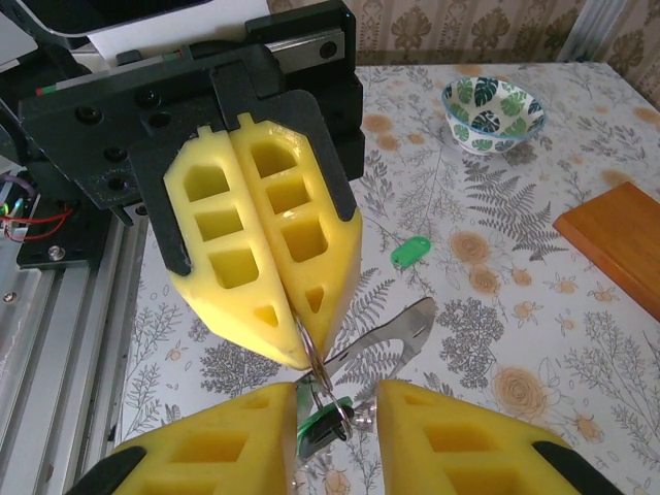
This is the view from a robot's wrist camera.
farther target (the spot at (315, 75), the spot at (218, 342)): the spot at (218, 342)
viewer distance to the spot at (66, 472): 273 mm
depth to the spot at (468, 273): 391 mm
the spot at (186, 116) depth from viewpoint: 112 mm
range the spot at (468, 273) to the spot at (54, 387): 365 mm
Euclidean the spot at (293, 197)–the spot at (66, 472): 291 mm
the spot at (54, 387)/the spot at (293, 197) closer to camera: the spot at (293, 197)
